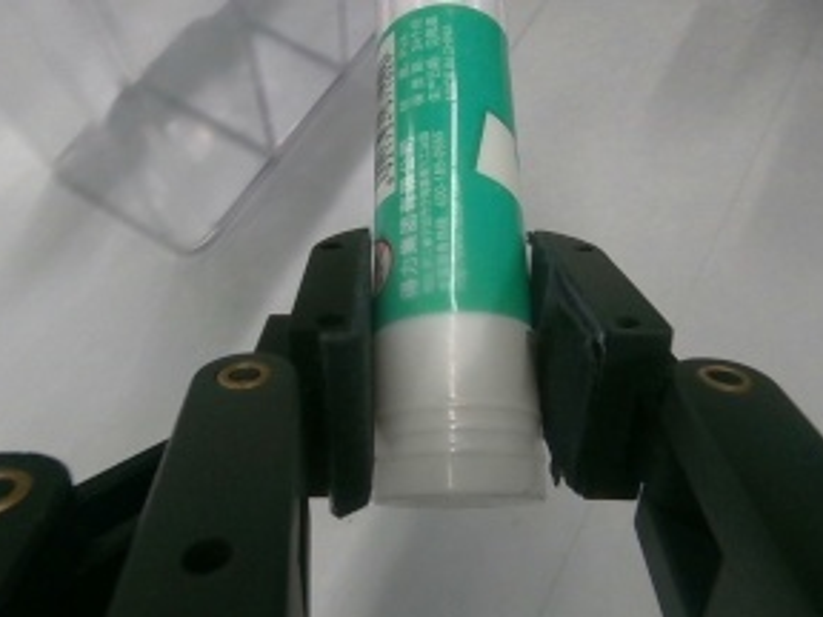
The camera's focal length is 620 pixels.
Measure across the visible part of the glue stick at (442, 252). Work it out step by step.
Actual size ≈ 2.1 cm
Opposite edges: (375, 252), (524, 252)
Size in pixels = 524 − 375 = 149 px
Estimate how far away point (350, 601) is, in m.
0.157
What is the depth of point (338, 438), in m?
0.072
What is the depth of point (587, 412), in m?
0.070
